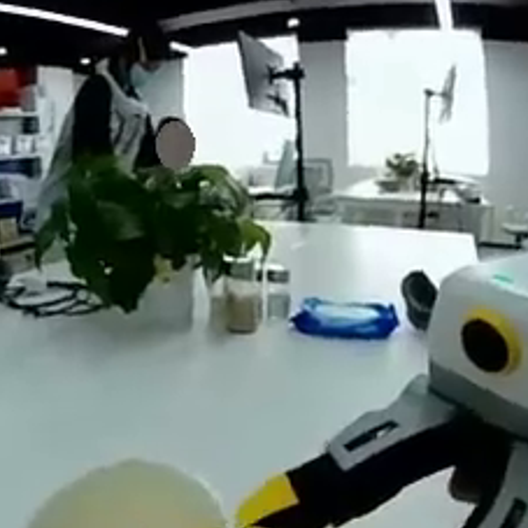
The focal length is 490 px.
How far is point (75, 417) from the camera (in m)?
0.564
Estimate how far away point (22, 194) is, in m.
5.117
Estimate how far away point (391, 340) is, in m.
0.764
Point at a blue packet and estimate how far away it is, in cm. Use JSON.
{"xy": [322, 317], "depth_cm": 80.4}
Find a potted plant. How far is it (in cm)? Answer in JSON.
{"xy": [136, 231], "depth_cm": 71.5}
